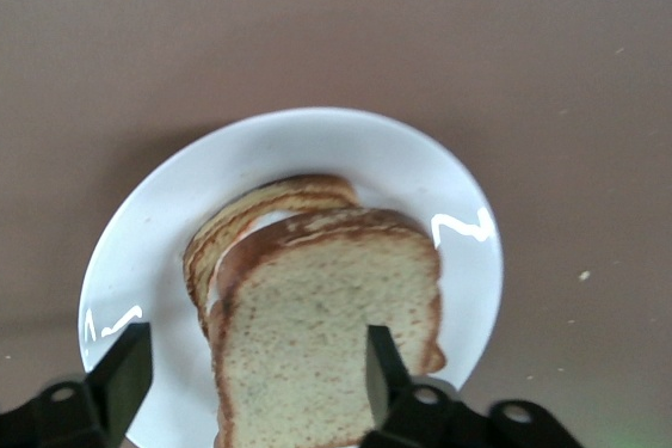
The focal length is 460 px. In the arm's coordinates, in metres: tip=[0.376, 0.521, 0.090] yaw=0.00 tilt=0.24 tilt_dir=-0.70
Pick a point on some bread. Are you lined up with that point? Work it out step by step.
Bread: at (304, 282)
Where the gripper would land: (254, 309)
Offset right in the image ≈ 0.020 m
Offset up in the image ≈ 0.010 m
Image right, in the arm's axes = (cos(yaw), sin(yaw)) = (cos(0.00), sin(0.00)) = (1.000, 0.000)
Image up, in the arm's axes = (-sin(yaw), cos(yaw)) = (0.000, 1.000)
Move = offset right × image right + offset up × image up = 0.020 × (1.000, 0.000) + 0.010 × (0.000, 1.000) = (0.020, 0.010) m
New position = tip + move = (0.376, 0.521) + (0.020, 0.010) = (0.396, 0.531) m
Distance to move = √(0.020² + 0.010²) = 0.022 m
Lined up (within 0.02 m)? 0.022 ≥ 0.02, so no
